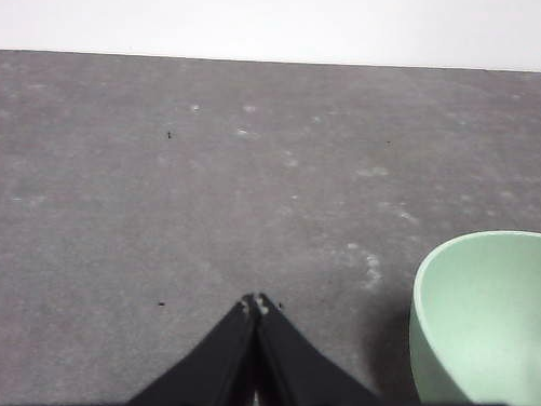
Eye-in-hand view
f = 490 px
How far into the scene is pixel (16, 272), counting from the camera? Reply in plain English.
Pixel (16, 272) is at a depth of 308 mm.

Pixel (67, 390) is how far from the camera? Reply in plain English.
Pixel (67, 390) sits 241 mm from the camera.

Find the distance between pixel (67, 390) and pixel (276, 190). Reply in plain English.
The real-world distance between pixel (67, 390) and pixel (276, 190) is approximately 241 mm.

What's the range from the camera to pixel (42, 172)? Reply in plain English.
The distance between the lens and pixel (42, 172) is 417 mm.

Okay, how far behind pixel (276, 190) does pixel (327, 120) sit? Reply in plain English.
The depth gap between pixel (276, 190) and the farther pixel (327, 120) is 154 mm.

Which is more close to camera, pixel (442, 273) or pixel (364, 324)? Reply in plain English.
Checking pixel (442, 273) against pixel (364, 324), the one with less depth is pixel (442, 273).

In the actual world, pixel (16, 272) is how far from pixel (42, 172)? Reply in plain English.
As the crow flies, pixel (16, 272) to pixel (42, 172) is 135 mm.

